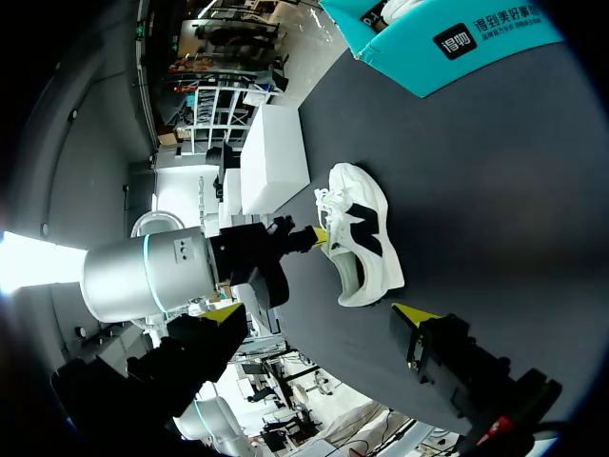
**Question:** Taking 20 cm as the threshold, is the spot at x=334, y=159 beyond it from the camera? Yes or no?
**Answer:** Yes

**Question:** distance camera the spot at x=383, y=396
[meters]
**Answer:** 0.380 m

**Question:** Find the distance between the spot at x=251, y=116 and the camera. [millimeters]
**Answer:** 3595 mm

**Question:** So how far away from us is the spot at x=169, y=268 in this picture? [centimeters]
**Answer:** 16.6 cm

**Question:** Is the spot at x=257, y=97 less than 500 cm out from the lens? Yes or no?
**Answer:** Yes

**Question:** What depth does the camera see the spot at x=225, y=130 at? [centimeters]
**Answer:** 383.1 cm

